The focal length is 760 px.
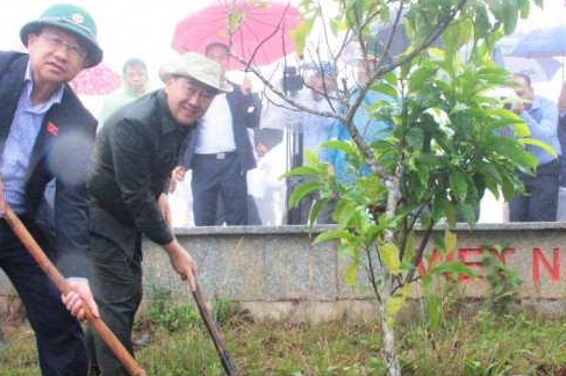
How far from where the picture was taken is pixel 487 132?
125 inches

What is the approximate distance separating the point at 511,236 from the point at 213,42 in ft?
10.0

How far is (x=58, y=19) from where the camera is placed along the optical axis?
331 cm

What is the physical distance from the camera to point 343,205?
132 inches

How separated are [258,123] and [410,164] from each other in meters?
4.22

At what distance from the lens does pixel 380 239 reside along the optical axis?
3.35 m

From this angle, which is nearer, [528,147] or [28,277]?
[28,277]

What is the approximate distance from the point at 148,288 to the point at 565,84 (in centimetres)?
457

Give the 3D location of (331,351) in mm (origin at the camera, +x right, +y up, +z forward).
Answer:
(303, -1012, 4673)

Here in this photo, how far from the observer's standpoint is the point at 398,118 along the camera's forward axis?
3382mm

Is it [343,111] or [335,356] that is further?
[335,356]

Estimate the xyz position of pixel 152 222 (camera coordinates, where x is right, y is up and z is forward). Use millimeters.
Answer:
(-666, -176, 3934)

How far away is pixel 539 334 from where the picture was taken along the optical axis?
4.88 metres

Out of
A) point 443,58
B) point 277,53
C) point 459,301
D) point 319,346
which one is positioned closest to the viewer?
point 443,58

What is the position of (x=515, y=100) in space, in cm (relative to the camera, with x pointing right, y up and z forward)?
(94, 35, 301)

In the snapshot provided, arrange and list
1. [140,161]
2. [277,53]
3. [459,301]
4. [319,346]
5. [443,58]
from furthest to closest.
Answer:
[277,53], [459,301], [319,346], [140,161], [443,58]

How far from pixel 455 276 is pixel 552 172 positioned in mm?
1842

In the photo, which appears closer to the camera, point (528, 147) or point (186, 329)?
point (186, 329)

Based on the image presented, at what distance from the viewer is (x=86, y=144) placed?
3.58 m

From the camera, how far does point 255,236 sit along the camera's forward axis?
604cm

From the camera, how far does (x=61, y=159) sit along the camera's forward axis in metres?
3.46

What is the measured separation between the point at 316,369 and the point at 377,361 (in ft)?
1.09

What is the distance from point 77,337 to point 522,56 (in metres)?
6.77
